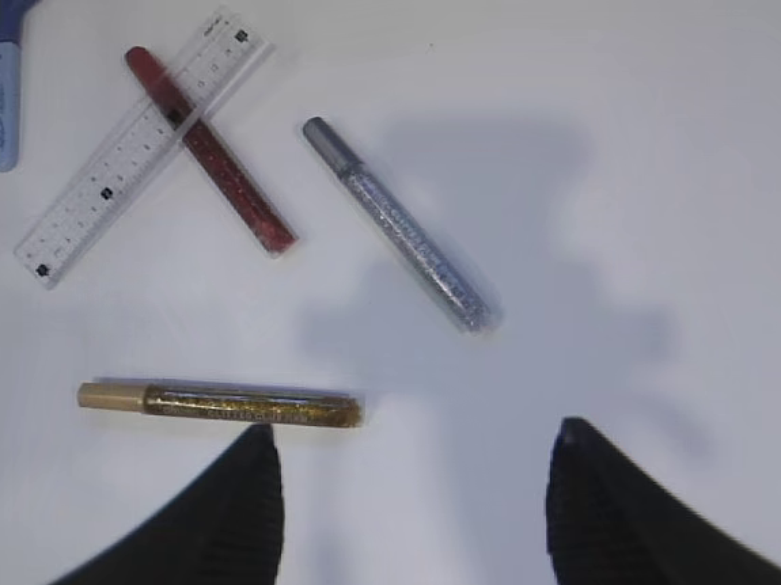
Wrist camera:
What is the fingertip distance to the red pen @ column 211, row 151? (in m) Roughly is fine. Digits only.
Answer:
0.24
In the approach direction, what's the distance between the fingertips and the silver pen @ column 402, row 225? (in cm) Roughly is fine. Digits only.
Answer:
19
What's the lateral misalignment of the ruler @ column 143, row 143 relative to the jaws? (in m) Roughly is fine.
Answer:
0.13 left
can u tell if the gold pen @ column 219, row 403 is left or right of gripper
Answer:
left
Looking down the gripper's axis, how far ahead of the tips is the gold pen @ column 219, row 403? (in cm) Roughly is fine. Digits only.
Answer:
16
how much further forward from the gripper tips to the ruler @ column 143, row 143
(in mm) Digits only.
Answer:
233
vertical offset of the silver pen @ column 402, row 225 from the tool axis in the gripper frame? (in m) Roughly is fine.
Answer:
0.02 down
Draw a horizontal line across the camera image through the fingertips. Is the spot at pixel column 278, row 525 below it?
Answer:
yes
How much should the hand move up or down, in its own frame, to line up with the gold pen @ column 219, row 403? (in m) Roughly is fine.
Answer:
0.09 down
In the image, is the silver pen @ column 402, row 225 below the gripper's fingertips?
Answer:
no
